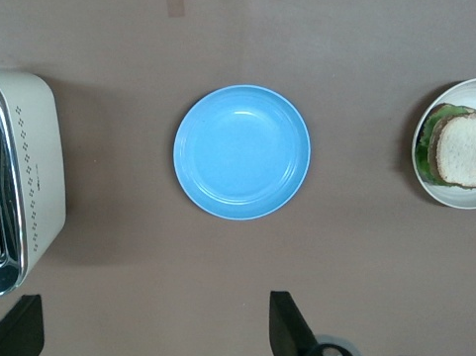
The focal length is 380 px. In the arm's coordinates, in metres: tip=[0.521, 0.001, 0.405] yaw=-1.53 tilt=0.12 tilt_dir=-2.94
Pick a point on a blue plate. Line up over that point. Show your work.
Blue plate: at (242, 152)
Going straight down, the gripper lands at: (171, 141)
Gap right in the picture ~ 0.104 m
Gap up in the picture ~ -0.018 m
Picture right, in the arm's axes = (cos(yaw), sin(yaw)) = (cos(-1.53), sin(-1.53)) = (0.041, -0.999)
Picture up, in the arm's axes = (-sin(yaw), cos(yaw)) = (0.999, 0.041)
Move = gap right * picture right + gap up * picture up = 0.104 * (0.041, -0.999) + (-0.018) * (0.999, 0.041) = (-0.014, -0.105) m
New position = tip + move = (0.521, 0.001) + (-0.014, -0.105) = (0.507, -0.104) m
Distance to move = sqrt((-0.014)**2 + (-0.105)**2) = 0.106 m
Lined up before the move (within 0.02 m)? 0.106 >= 0.02, so no
